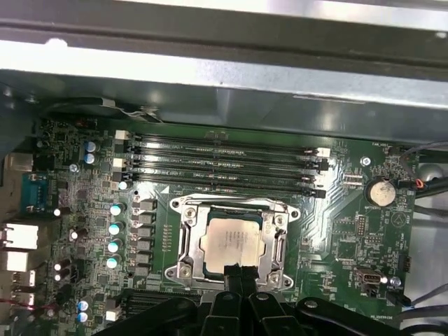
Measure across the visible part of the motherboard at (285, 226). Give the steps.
Physical span ≈ 28.7 cm
Opposite edges: (57, 226), (410, 226)
Apparent span = 410 - 57 = 353 px
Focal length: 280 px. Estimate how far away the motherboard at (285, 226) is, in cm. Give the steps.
Depth = focal length × physical span / apparent span = 280 × 28.7 / 353 = 22.8 cm
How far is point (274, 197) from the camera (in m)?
0.221
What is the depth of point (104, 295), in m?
0.225
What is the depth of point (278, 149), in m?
0.219
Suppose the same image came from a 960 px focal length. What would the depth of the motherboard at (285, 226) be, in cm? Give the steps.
Depth = focal length × physical span / apparent span = 960 × 28.7 / 353 = 78.1 cm
